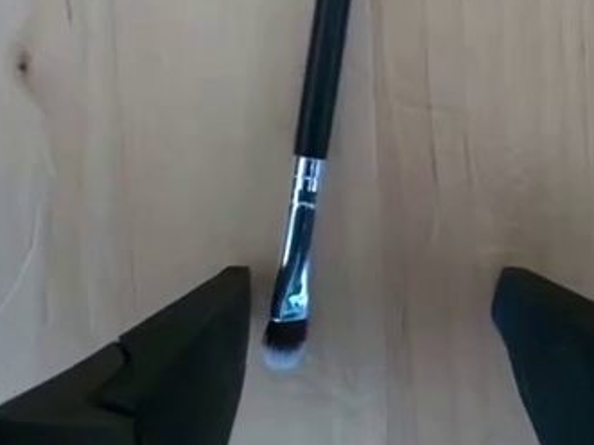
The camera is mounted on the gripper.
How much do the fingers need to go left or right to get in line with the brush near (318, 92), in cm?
Roughly 1.2 cm to the left.
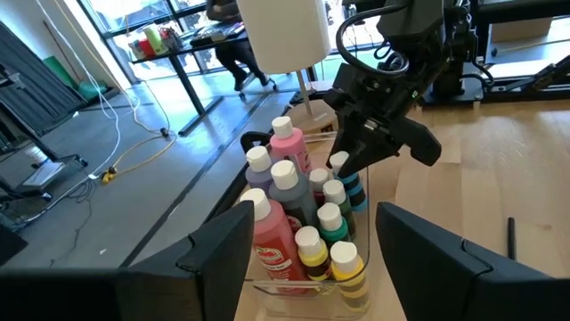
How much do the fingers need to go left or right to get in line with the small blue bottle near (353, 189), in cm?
Roughly 8.2 cm to the right.
